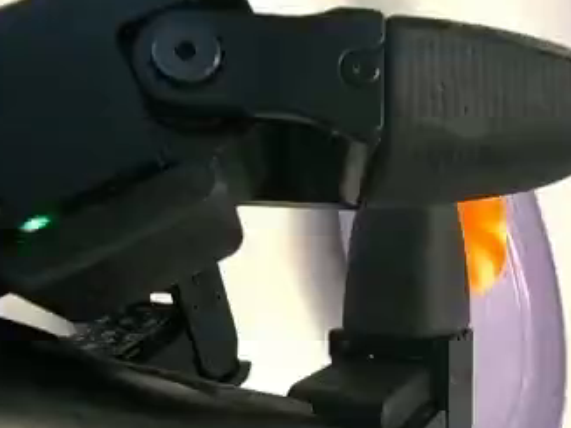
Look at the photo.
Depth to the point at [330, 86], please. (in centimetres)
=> 7 centimetres or so.
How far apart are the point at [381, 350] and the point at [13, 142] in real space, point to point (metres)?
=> About 0.08 metres.
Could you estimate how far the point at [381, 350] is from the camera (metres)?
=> Roughly 0.12 metres.
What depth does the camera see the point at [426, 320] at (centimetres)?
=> It's 12 centimetres away.
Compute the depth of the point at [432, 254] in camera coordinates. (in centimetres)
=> 12 centimetres.
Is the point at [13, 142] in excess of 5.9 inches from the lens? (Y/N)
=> N
